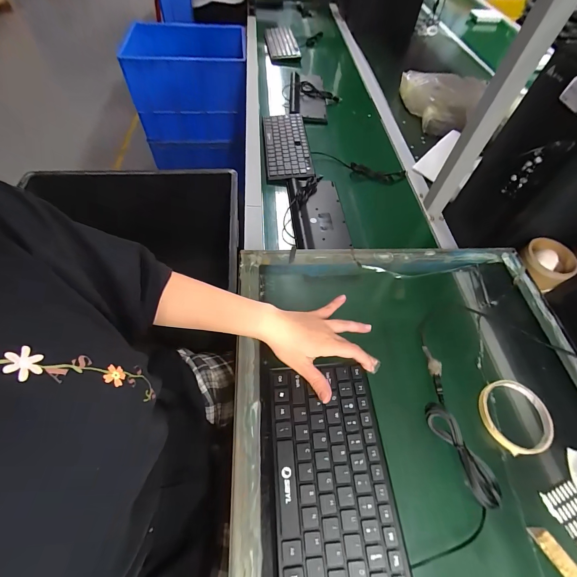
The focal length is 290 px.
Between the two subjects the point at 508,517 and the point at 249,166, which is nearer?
the point at 508,517

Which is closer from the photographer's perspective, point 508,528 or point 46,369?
point 46,369

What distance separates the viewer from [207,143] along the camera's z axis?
1.418 metres

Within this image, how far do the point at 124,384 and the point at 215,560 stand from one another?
385mm

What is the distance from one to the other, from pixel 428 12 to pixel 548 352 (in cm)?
204.1

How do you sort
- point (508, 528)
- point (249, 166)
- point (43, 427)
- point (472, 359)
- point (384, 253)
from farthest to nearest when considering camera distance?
point (249, 166) > point (384, 253) > point (472, 359) > point (508, 528) > point (43, 427)

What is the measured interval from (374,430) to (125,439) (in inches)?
9.83

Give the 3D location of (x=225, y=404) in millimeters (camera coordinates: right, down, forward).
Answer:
(-118, 218, 547)

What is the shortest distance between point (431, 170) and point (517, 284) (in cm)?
54.9

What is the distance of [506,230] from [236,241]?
54.9 cm

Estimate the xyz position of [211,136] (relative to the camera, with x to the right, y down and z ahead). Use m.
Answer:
(-0.371, -0.732, 1.402)

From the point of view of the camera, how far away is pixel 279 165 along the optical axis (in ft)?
2.502

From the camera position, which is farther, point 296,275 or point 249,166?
point 249,166

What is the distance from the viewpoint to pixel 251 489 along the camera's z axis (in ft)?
1.046

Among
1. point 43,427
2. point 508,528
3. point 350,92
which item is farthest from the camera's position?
point 350,92

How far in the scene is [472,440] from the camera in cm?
36.3

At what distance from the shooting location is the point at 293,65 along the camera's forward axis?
1132 millimetres

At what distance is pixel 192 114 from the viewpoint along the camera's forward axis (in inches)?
51.82

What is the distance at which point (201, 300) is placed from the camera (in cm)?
37.1

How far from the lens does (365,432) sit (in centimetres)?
32.6

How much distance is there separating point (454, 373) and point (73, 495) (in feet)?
1.403

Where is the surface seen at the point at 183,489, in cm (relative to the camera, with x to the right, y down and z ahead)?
(-14.1, 27.1, 39.1)

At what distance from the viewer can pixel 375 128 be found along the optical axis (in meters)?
1.033
